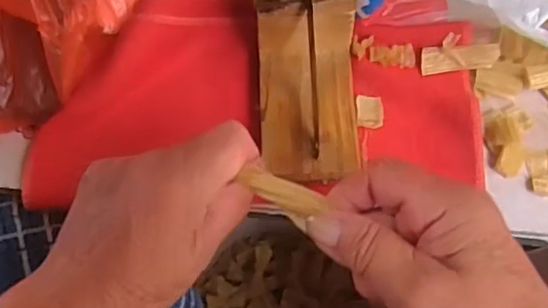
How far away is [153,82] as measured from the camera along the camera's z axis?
0.389m

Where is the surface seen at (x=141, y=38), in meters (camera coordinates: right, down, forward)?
(-0.084, -0.074, 0.383)

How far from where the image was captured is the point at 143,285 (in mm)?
284

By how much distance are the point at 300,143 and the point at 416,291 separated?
16.0 cm

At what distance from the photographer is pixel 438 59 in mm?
397

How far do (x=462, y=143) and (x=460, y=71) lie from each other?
0.181 ft

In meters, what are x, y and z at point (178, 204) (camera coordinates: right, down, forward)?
(-0.044, 0.023, 0.278)

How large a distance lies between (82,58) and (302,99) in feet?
0.477

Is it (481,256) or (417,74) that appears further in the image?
(417,74)

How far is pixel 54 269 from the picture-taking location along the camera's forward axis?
0.942 feet

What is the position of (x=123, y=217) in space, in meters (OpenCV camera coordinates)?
(-0.070, 0.029, 0.283)

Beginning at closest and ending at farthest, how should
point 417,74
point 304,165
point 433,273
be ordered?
point 433,273
point 304,165
point 417,74

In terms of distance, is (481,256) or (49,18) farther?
(49,18)

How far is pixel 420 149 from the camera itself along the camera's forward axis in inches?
14.83

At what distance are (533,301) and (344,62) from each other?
0.693ft

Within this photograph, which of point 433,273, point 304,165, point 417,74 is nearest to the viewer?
point 433,273

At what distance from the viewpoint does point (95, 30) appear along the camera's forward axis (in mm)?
395

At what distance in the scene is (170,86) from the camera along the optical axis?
1.279 ft

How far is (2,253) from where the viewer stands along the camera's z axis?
1.250ft

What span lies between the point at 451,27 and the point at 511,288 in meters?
0.227

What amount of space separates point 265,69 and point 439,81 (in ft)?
0.379

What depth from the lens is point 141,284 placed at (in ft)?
0.928

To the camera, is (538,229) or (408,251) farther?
(538,229)
